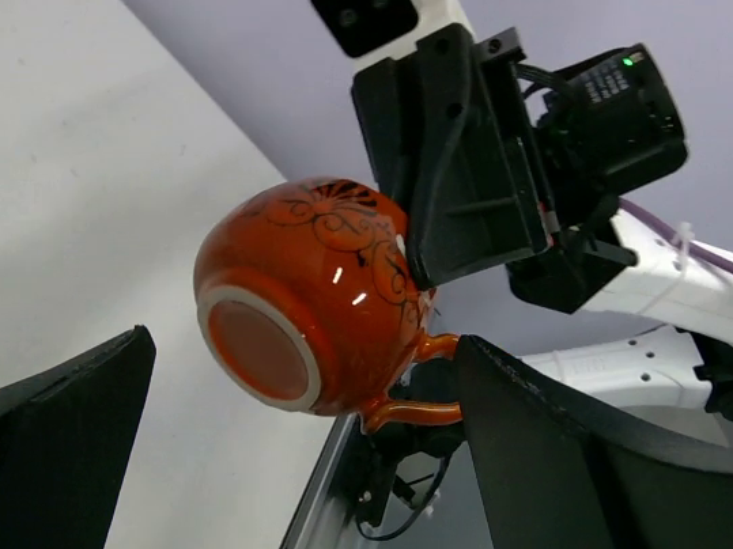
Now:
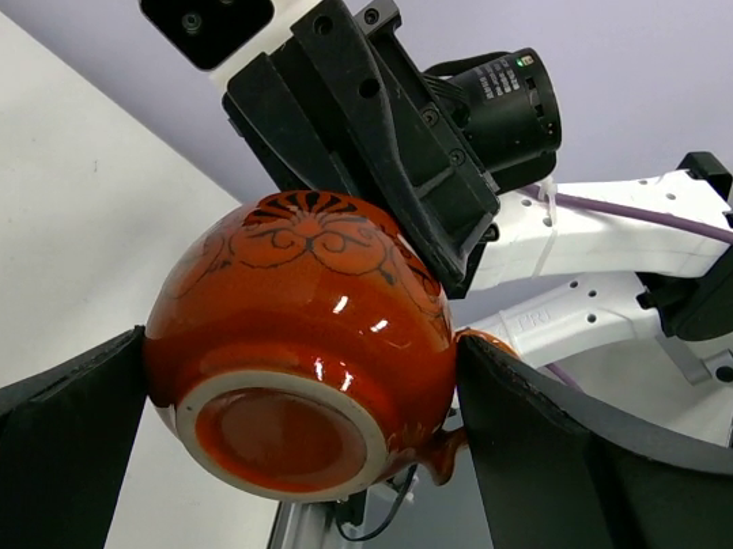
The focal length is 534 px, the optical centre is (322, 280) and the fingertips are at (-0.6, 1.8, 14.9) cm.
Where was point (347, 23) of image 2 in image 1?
[459, 50]
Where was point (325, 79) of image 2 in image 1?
[425, 93]
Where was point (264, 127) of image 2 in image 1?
[368, 119]
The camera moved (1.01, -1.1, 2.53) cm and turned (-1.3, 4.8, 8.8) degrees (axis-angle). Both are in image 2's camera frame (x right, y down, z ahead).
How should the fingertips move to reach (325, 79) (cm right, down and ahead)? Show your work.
Match in image 1: (425, 93)
Lens distortion: small
With the camera's turn undone = (425, 93) rotated by (1.3, -4.8, -8.8) degrees = (350, 71)
Disparity in x = 350 - 325 = 25 px
Pixels from centre = 350 - 322 = 28 px
Depth = (focal length * move right - pixels from centre * move ahead) / disparity = (534 * 1.01 - 28 * 2.53) / 25 = (539.34 - 70.84) / 25 = 468.5 / 25 = 18.7 cm
Right of the camera = (x - centre x) * depth / focal length = (325 - 322) * 18.7 / 534 = 0.1 cm
Down from the camera = (y - centre y) * depth / focal length = (79 - 280) * 18.7 / 534 = -7.0 cm
From the fingertips = (right, down, depth) - fingertips = (0.1, -7.0, 18.7) - (-0.6, 1.8, 14.9) = (0.7, -8.8, 3.8) cm
Is that point where the fingertips would close? no
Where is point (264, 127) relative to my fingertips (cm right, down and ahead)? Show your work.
Match in image 1: (368, 119)
Lens distortion: small
With the camera's turn undone = (368, 119) rotated by (1.3, -4.8, -8.8) degrees = (297, 104)
Disparity in x = 297 - 264 = 33 px
Pixels from centre = 297 - 322 = -25 px
Depth = (focal length * move right - pixels from centre * move ahead) / disparity = (534 * 1.01 - (-25) * 2.53) / 33 = (539.34 - (-63.25)) / 33 = 602.59 / 33 = 18.3 cm
Right of the camera = (x - centre x) * depth / focal length = (264 - 322) * 18.3 / 534 = -2.0 cm
Down from the camera = (y - centre y) * depth / focal length = (127 - 280) * 18.3 / 534 = -5.2 cm
From the fingertips = (right, down, depth) - fingertips = (-2.0, -5.2, 18.3) - (-0.6, 1.8, 14.9) = (-1.4, -7.0, 3.4) cm
Is that point where the fingertips would close? no
